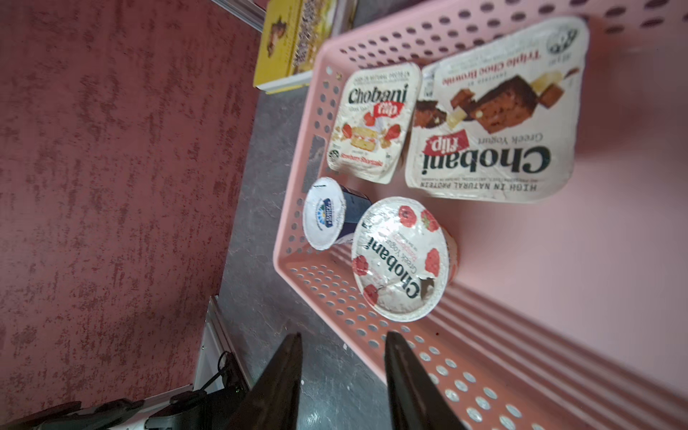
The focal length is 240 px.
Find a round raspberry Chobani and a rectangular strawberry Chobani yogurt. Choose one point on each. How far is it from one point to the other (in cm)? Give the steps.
Round raspberry Chobani: at (405, 262), depth ≈ 20.5 cm
Rectangular strawberry Chobani yogurt: at (381, 91), depth ≈ 25.0 cm
Gap in the image plane ≈ 15.6 cm
Depth gap = 25.0 − 20.5 = 4.5 cm
Distance = √(gap in the image plane² + depth gap²) = √(15.6² + 4.5²) = 16.2 cm
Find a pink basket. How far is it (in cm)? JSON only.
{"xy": [514, 378], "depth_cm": 18.0}
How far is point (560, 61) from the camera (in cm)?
14.5
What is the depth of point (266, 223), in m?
0.509
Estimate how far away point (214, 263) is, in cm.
71.0
